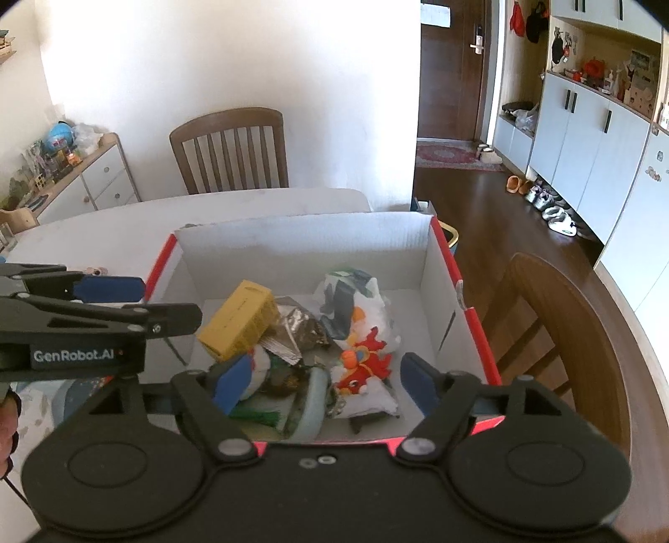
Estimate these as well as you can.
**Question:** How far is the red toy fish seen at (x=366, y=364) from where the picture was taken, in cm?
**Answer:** ~22.7cm

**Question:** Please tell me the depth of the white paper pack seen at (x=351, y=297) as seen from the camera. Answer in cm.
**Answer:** ~28.5cm

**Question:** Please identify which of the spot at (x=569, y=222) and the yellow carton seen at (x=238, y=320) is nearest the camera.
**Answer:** the yellow carton seen at (x=238, y=320)

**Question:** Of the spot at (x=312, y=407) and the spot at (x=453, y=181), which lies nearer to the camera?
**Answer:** the spot at (x=312, y=407)

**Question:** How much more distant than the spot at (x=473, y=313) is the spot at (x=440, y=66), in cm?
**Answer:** ~189.1cm

